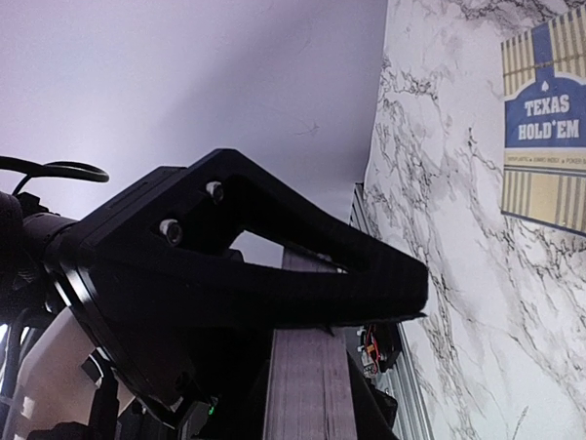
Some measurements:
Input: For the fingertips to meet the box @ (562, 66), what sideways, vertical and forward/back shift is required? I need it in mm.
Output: 104 to the right / 93 up / 53 forward
